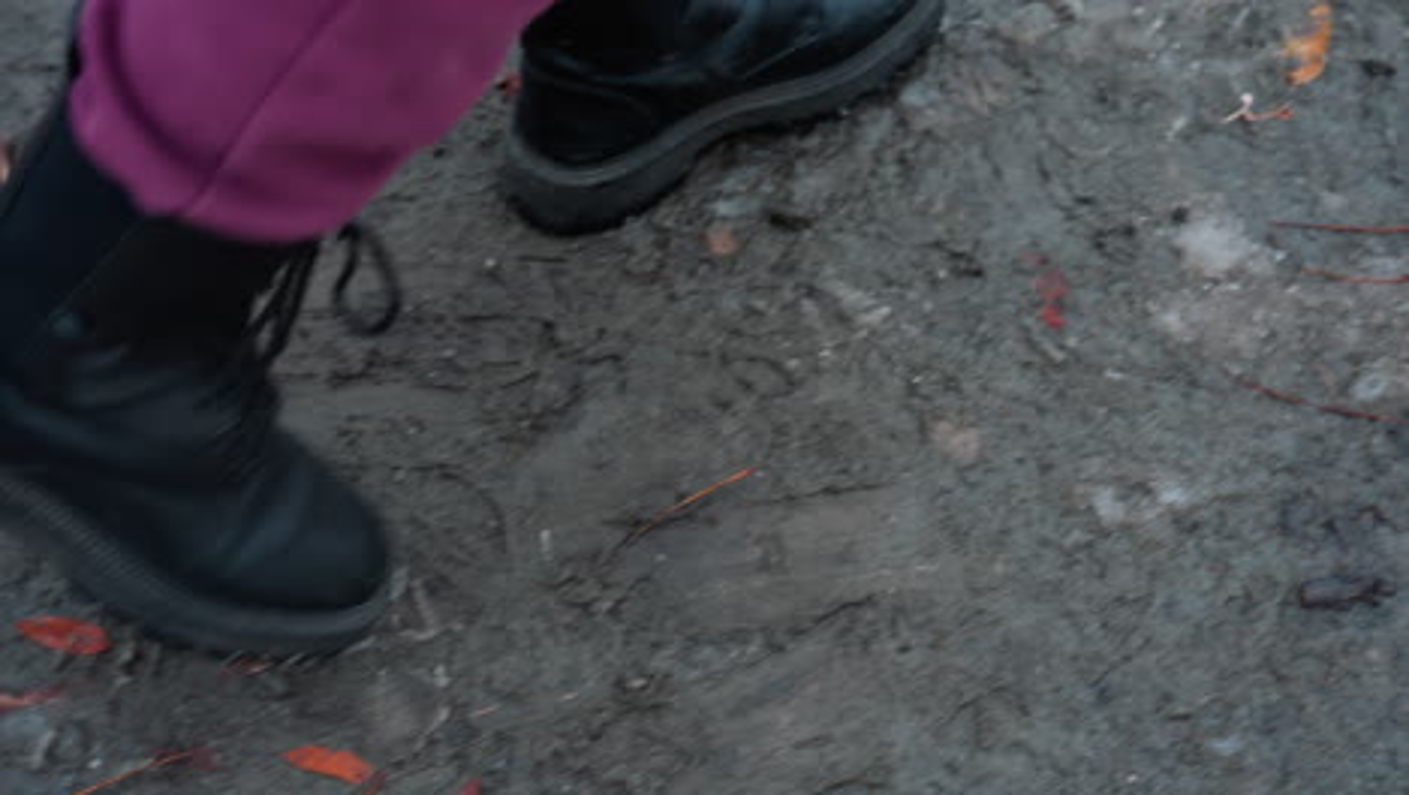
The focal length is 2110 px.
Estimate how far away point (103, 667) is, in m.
1.132
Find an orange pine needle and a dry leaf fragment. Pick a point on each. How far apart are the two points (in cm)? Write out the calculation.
Orange pine needle: at (1317, 405), depth ~ 123.1 cm
Dry leaf fragment: at (332, 763), depth ~ 110.6 cm
Gap across the image ~ 58.3 cm
Depth gap = 123.1 - 110.6 = 12.5 cm
Distance = sqrt(gap across the image**2 + depth gap**2) = sqrt(58.3**2 + 12.5**2) = 59.6 cm
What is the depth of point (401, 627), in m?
1.161
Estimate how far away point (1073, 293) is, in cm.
129.5
